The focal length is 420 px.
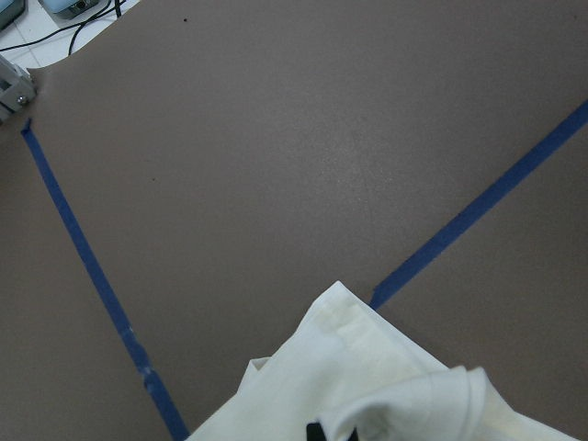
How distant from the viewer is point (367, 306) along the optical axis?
238mm

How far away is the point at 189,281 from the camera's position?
285mm

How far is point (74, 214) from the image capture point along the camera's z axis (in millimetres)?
345

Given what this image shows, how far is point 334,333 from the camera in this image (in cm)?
23.5

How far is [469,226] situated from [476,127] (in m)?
0.070

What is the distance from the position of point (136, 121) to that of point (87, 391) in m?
0.220

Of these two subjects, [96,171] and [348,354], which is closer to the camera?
[348,354]

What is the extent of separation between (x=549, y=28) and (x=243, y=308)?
277 millimetres

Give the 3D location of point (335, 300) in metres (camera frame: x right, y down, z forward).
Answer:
(0.023, 0.047, 0.242)

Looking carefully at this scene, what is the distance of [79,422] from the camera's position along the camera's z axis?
0.264 m

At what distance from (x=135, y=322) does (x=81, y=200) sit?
0.127 m

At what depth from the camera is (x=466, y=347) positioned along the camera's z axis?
21.7cm

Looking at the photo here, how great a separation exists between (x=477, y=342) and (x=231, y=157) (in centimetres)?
20.7

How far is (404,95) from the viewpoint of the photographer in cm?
29.8

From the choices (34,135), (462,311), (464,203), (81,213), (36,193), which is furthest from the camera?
(34,135)

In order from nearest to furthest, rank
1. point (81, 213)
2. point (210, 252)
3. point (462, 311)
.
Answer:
point (462, 311) < point (210, 252) < point (81, 213)

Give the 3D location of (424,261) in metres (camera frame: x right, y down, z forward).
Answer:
(0.074, 0.024, 0.243)

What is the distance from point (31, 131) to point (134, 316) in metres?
0.242

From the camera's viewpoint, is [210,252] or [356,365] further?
[210,252]

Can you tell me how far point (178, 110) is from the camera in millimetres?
361

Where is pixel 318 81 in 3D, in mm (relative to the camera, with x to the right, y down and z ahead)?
(18, -106, 328)

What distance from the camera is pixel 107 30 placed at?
0.445 m

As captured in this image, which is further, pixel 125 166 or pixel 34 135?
pixel 34 135
